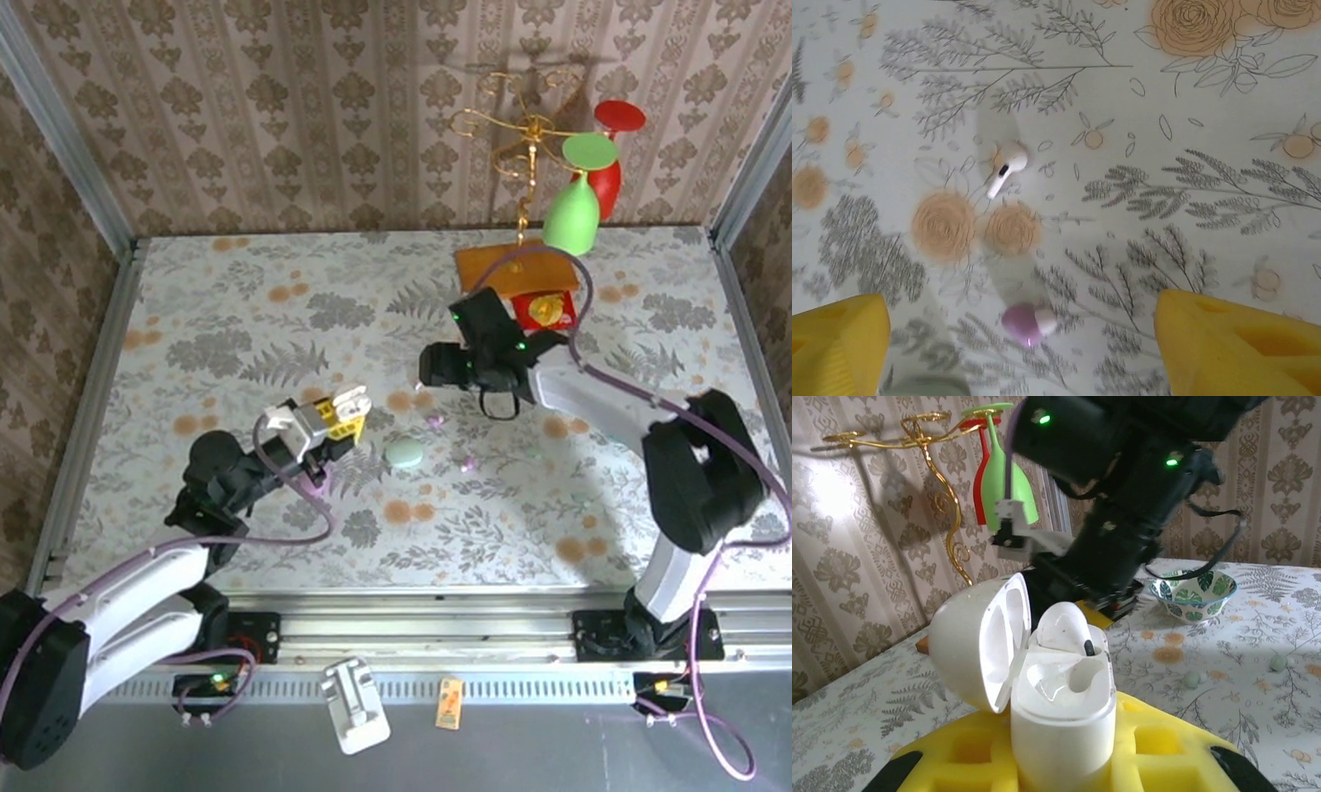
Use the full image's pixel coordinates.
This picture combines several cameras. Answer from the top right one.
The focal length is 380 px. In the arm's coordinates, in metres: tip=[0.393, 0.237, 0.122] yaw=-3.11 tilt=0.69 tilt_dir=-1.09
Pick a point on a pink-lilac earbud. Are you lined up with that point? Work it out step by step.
Pink-lilac earbud: pixel (1030, 323)
Where the gripper would land if lowered vertically: (1088, 271)
Error right in the image ≈ -0.028 m
Error up in the image ≈ -0.024 m
Image right, in the arm's axes = (cos(yaw), sin(yaw)) = (cos(-3.11), sin(-3.11)) = (-1.000, -0.032)
Image up, in the arm's axes = (-sin(yaw), cos(yaw)) = (0.032, -1.000)
Move = error right × image right + error up × image up = -0.028 × (-1.000, -0.032) + (-0.024) × (0.032, -1.000) = (0.027, 0.025) m
New position = tip + move = (0.393, 0.237) + (0.027, 0.025) = (0.420, 0.262) m
Length of the move = √(0.027² + 0.025²) = 0.037 m
Lined up (within 0.02 m)? 0.037 ≥ 0.02, so no
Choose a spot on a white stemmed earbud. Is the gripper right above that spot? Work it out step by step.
White stemmed earbud: pixel (1008, 165)
Where the gripper would land if lowered vertically: (1088, 271)
Error right in the image ≈ -0.035 m
Error up in the image ≈ 0.054 m
Image right, in the arm's axes = (cos(yaw), sin(yaw)) = (cos(-3.11), sin(-3.11)) = (-1.000, -0.032)
Image up, in the arm's axes = (-sin(yaw), cos(yaw)) = (0.032, -1.000)
Move = error right × image right + error up × image up = -0.035 × (-1.000, -0.032) + 0.054 × (0.032, -1.000) = (0.037, -0.053) m
New position = tip + move = (0.393, 0.237) + (0.037, -0.053) = (0.430, 0.184) m
Length of the move = √(0.037² + (-0.053)²) = 0.065 m
Lined up (within 0.02 m)? 0.065 ≥ 0.02, so no
